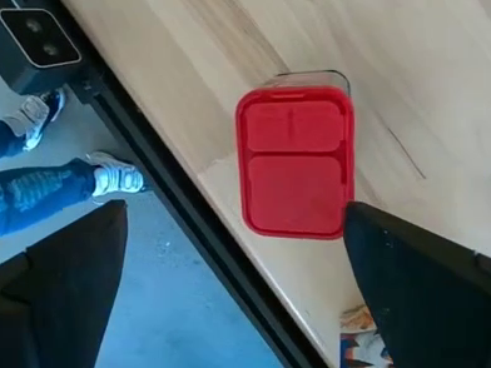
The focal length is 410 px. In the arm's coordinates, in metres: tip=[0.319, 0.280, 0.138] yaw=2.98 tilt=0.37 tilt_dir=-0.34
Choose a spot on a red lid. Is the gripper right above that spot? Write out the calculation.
Red lid: pixel (293, 119)
Where the gripper would land: (283, 151)
Gap right in the image ~ 0.003 m
Gap up in the image ~ 0.014 m
Image right, in the arm's axes = (cos(yaw), sin(yaw)) = (cos(2.98), sin(2.98)) = (-0.987, 0.161)
Image up, in the arm's axes = (-sin(yaw), cos(yaw)) = (-0.161, -0.987)
Move = gap right * image right + gap up * image up = 0.003 * (-0.987, 0.161) + 0.014 * (-0.161, -0.987) = (-0.005, -0.013) m
New position = tip + move = (0.319, 0.280) + (-0.005, -0.013) = (0.314, 0.267) m
Distance to move = sqrt((-0.005)**2 + (-0.013)**2) = 0.014 m
Lined up (within 0.02 m)? 0.014 < 0.02, so yes
